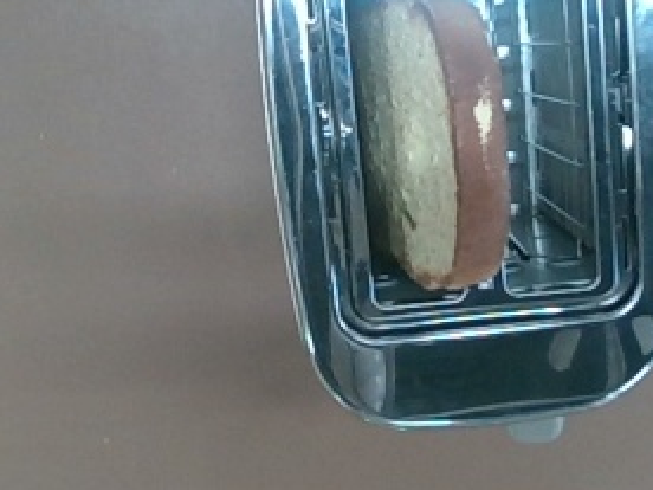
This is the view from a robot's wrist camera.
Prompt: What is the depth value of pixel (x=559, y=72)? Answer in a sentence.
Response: The depth is 37.9 cm.

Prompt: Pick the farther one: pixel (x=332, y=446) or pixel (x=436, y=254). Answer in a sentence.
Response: I'd go with pixel (x=332, y=446).

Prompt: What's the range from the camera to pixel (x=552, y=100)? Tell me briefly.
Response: Roughly 39.5 cm from the viewpoint.

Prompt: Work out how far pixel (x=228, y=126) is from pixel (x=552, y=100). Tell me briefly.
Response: About 20.4 cm.

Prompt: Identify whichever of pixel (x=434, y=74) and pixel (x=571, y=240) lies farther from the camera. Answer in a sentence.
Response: Pixel (x=571, y=240) sits farther back.

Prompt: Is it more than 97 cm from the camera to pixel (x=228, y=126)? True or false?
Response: False.

